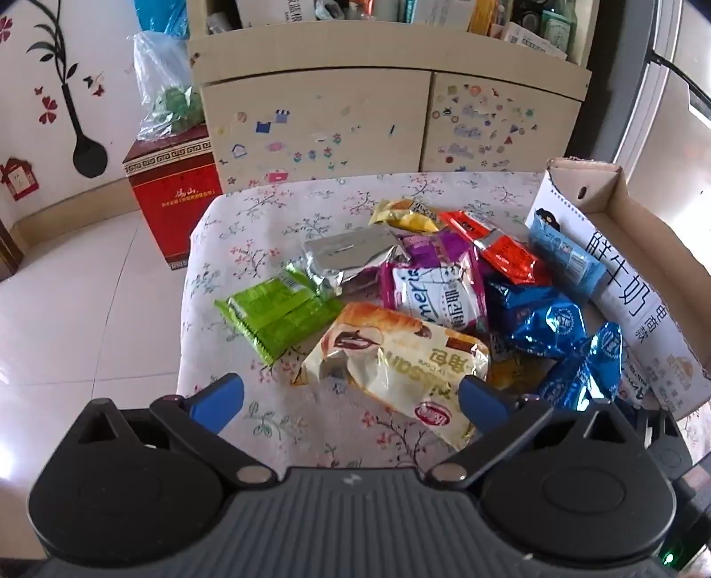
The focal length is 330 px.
Dragging the red packet seen at 505,254 to the left in the image: toward the centre or away from the centre?

toward the centre

In the camera's image, would moving the green snack packet seen at 282,310 straight to the left head it toward the yellow packet seen at 411,364?

no

Camera's view: is leftward or rightward the way to push the yellow packet seen at 411,364 so it ends up touching the green snack packet seen at 282,310?

leftward

To move the cardboard box seen at 173,179 to the centre of the picture, should it be slid right or left?

right

To help someone find the red packet seen at 505,254, should I tell them to look right of the silver packet seen at 344,263 in the image?

yes

With a depth crop keeping only points closer than some threshold, which of the silver packet seen at 344,263 or the yellow packet seen at 411,364 could be kept while the other is removed?

the yellow packet

